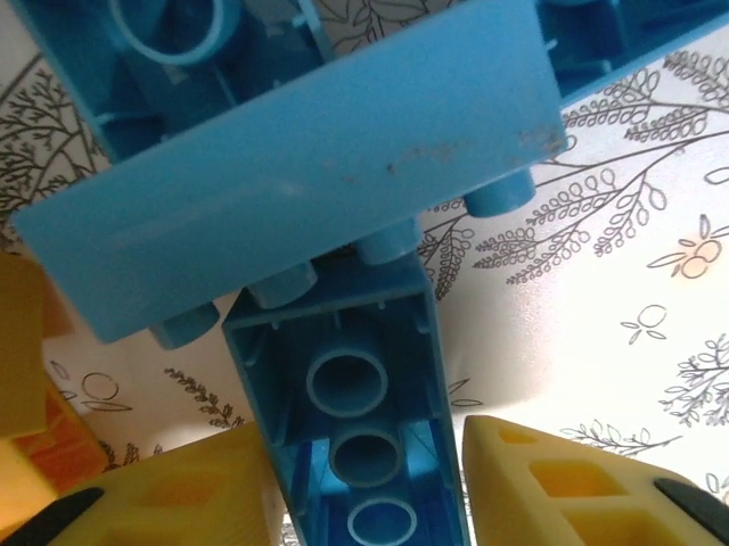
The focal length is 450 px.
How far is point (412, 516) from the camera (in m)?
0.08
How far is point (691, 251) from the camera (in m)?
0.09
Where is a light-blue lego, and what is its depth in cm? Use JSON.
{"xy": [325, 164], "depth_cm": 5.0}
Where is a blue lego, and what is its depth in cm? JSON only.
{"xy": [340, 366], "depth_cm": 8.0}
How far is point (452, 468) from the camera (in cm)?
7.8
